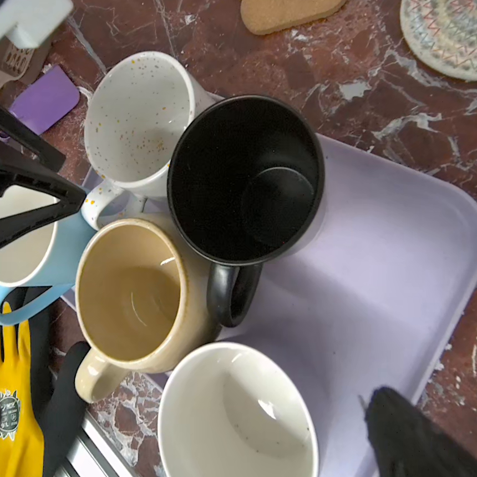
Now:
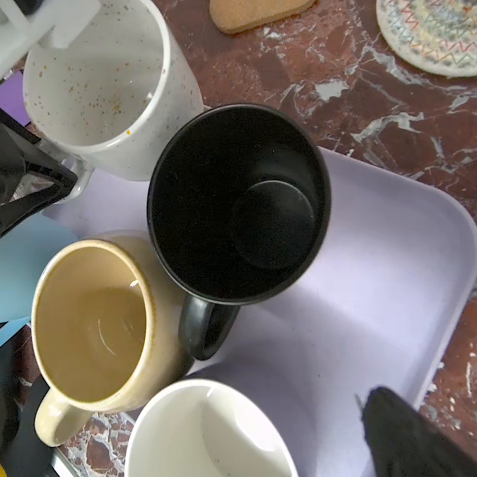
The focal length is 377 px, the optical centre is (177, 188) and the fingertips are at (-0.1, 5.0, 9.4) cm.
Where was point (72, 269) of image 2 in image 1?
[112, 245]
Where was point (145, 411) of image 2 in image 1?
[175, 372]
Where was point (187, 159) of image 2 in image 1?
[200, 145]
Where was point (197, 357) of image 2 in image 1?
[224, 324]
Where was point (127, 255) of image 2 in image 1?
[164, 233]
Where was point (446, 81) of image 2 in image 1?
[465, 84]
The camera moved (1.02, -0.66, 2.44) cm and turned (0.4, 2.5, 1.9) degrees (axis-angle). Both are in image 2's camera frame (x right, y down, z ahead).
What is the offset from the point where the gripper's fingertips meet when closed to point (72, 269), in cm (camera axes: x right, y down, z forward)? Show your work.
In image 1: (112, 245)
Lens distortion: small
Corrected for the turn = (112, 245) rotated by (-0.4, -2.5, -1.9) degrees = (97, 251)
Shift in x = 97 - 72 = 25 px
Pixels from centre = 97 - 177 = -80 px
Depth = (focal length × move right - pixels from centre × move ahead) / shift = (377 × 1.02 - (-80) × 2.44) / 25 = (384.54 - (-195.2)) / 25 = 579.74 / 25 = 23.2 cm
Right of the camera ≈ -6.4 cm
Down from the camera ≈ 4.7 cm
Offset = (right, down, depth) - fingertips = (-6.4, 4.7, 23.2) - (-0.1, 5.0, 9.4) = (-6.3, -0.3, 13.8) cm
If I closed now, would that point be between the fingertips? no
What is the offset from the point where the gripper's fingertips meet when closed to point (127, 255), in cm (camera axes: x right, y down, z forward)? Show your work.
In image 1: (164, 233)
Lens distortion: small
Corrected for the turn = (164, 233) rotated by (-0.4, -2.5, -1.9) degrees = (149, 236)
Shift in x = 149 - 127 = 22 px
Pixels from centre = 149 - 177 = -28 px
Depth = (focal length × move right - pixels from centre × move ahead) / shift = (377 × 1.02 - (-28) × 2.44) / 22 = (384.54 - (-68.32)) / 22 = 452.86 / 22 = 20.6 cm
Right of the camera ≈ -2.7 cm
Down from the camera ≈ 3.5 cm
Offset = (right, down, depth) - fingertips = (-2.7, 3.5, 20.6) - (-0.1, 5.0, 9.4) = (-2.6, -1.5, 11.2) cm
If I closed now, would that point be between the fingertips? no
